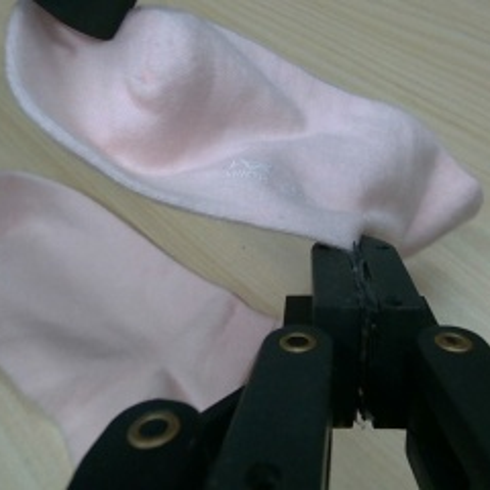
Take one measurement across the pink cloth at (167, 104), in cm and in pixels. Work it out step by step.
Real span ≈ 13.4 cm
Endpoints: (9, 37), (452, 226)
Span in pixels = sqrt((452 - 9)^2 + (226 - 37)^2) = 482 px
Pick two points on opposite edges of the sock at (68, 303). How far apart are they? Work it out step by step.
Real span ≈ 8.0 cm
Endpoints: (15, 385), (121, 223)
Span in pixels = sqrt((121 - 15)^2 + (385 - 223)^2) = 194 px
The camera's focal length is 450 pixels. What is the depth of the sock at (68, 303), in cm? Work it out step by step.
Depth = focal length * real span / span in pixels = 450 * 8.0 / 194 = 18.6 cm
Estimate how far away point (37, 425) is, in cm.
17.5
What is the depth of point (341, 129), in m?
0.122
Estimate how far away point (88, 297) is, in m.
0.197
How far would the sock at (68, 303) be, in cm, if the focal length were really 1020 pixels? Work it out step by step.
Depth = focal length * real span / span in pixels = 1020 * 8.0 / 194 = 42.1 cm
